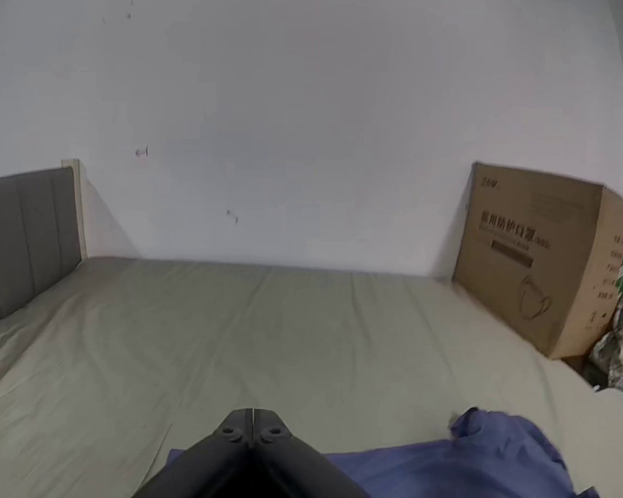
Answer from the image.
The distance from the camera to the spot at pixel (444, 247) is 120.2cm.
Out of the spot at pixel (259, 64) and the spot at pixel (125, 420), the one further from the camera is the spot at pixel (259, 64).
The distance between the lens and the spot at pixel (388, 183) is 108.9cm.
